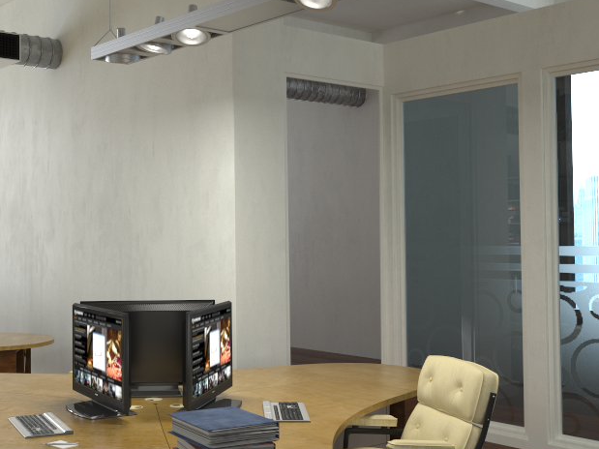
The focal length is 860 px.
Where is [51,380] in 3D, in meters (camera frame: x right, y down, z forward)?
(-1.61, 1.02, 5.47)

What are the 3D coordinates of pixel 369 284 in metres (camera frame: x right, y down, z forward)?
(0.93, 0.83, 11.94)

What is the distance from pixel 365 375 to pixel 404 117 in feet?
9.54

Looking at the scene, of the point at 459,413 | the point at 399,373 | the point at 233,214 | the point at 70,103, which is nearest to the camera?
the point at 459,413

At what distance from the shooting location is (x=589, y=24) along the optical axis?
655 cm

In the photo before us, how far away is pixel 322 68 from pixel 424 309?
228 centimetres

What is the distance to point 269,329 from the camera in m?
6.93

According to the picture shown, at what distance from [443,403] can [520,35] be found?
353 cm

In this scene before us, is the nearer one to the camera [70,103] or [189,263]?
[189,263]

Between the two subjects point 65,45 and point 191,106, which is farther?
point 65,45

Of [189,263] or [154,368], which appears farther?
[189,263]

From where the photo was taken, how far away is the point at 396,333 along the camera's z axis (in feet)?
25.8

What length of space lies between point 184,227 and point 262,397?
8.21ft

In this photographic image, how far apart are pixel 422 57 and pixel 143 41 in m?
3.15

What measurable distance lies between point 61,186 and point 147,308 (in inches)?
162

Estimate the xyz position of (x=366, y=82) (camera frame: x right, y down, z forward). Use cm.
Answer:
(58, -127, 779)

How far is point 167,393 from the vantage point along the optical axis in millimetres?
4985

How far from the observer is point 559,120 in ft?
22.3

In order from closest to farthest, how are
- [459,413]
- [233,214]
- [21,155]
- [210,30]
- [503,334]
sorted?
1. [459,413]
2. [210,30]
3. [233,214]
4. [503,334]
5. [21,155]

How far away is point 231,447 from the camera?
126 inches

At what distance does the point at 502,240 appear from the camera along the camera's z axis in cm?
717

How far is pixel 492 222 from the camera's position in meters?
7.23

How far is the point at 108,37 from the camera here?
8063mm
